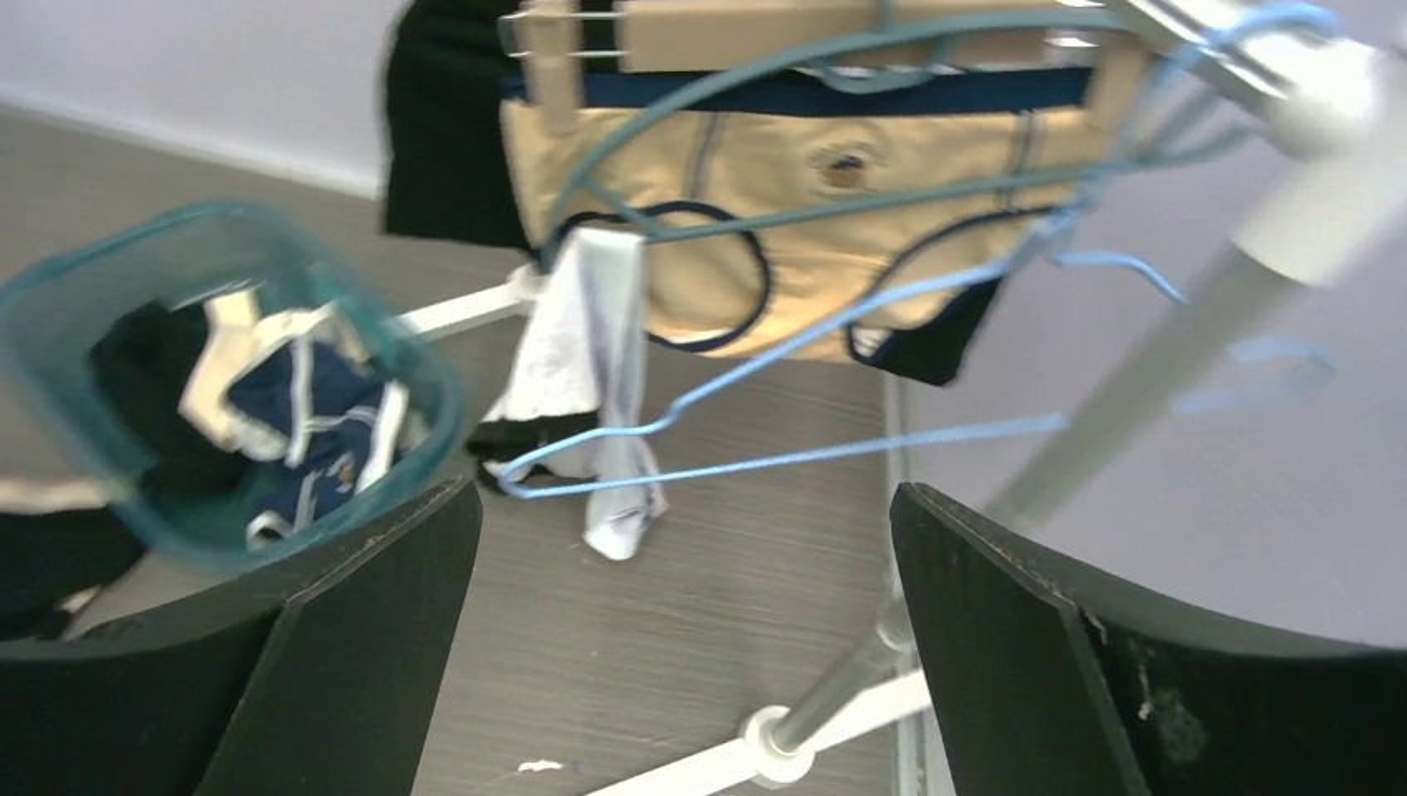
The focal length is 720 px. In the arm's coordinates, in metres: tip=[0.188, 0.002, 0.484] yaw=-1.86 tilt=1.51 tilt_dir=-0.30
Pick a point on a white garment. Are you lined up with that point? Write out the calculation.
White garment: at (578, 364)
Spot straight below the gripper: below the image
Offset right in the image ≈ -0.025 m
Offset up in the image ≈ 0.219 m
Image right, in the arm's axes = (cos(yaw), sin(yaw)) = (cos(-1.86), sin(-1.86)) = (-0.285, -0.958)
Image up, in the arm's axes = (-sin(yaw), cos(yaw)) = (0.958, -0.285)
Move = offset right × image right + offset up × image up = -0.025 × (-0.285, -0.958) + 0.219 × (0.958, -0.285) = (0.217, -0.038) m
Target = tip + move = (0.188, 0.002) + (0.217, -0.038) = (0.405, -0.036) m
Distance to move = √(0.217² + (-0.038)²) = 0.220 m
Lined up (within 0.02 m)? 0.220 ≥ 0.02, so no
